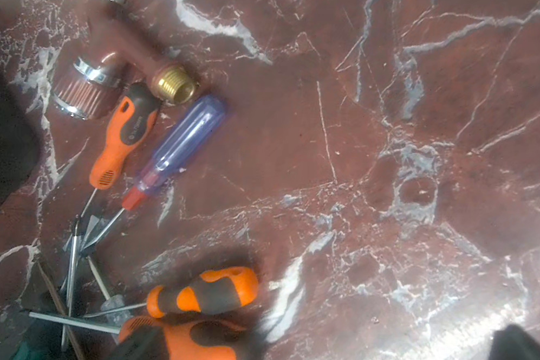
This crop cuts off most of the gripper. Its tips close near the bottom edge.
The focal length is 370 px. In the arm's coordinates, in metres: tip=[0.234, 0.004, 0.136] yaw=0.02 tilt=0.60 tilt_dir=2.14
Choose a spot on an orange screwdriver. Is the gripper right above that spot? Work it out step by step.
Orange screwdriver: pixel (223, 290)
Spot straight below the gripper: (400, 236)
Gap right in the picture ≈ -0.107 m
Gap up in the picture ≈ -0.036 m
Picture right, in the arm's axes = (cos(yaw), sin(yaw)) = (cos(0.02), sin(0.02)) = (1.000, 0.020)
Picture up, in the arm's axes = (-sin(yaw), cos(yaw)) = (-0.020, 1.000)
Move = gap right * picture right + gap up * picture up = -0.107 * (1.000, 0.020) + (-0.036) * (-0.020, 1.000) = (-0.106, -0.038) m
Target = tip + move = (0.234, 0.004) + (-0.106, -0.038) = (0.128, -0.034) m
Distance to move = sqrt((-0.106)^2 + (-0.038)^2) = 0.113 m
Lined up (within 0.02 m)? 0.113 >= 0.02, so no
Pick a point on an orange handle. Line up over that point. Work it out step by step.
Orange handle: pixel (134, 118)
Spot straight below the gripper: (400, 236)
Gap right in the picture ≈ -0.177 m
Gap up in the picture ≈ 0.067 m
Picture right, in the arm's axes = (cos(yaw), sin(yaw)) = (cos(0.02), sin(0.02)) = (1.000, 0.020)
Picture up, in the arm's axes = (-sin(yaw), cos(yaw)) = (-0.020, 1.000)
Move = gap right * picture right + gap up * picture up = -0.177 * (1.000, 0.020) + 0.067 * (-0.020, 1.000) = (-0.178, 0.063) m
Target = tip + move = (0.234, 0.004) + (-0.178, 0.063) = (0.056, 0.067) m
Distance to move = sqrt((-0.178)^2 + 0.063^2) = 0.189 m
Lined up before moving (within 0.02 m)? 0.189 >= 0.02, so no
